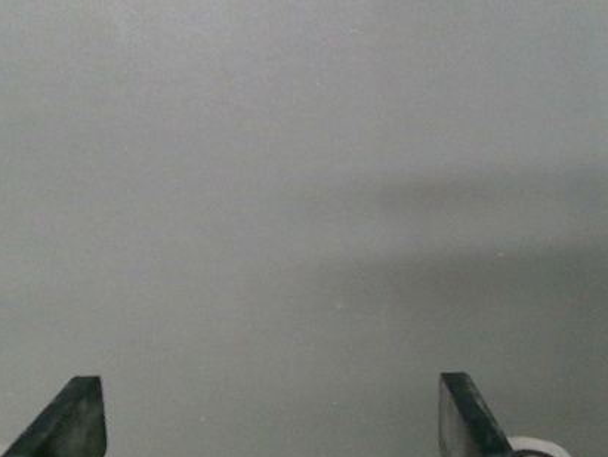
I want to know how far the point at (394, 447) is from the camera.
59.0 centimeters.
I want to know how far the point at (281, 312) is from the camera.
55.0 centimeters.
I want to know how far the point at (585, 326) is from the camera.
54.3 centimeters.
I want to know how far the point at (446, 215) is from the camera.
51.5 centimeters.
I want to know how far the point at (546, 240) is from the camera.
51.9 centimeters.
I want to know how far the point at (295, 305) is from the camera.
54.7 centimeters.
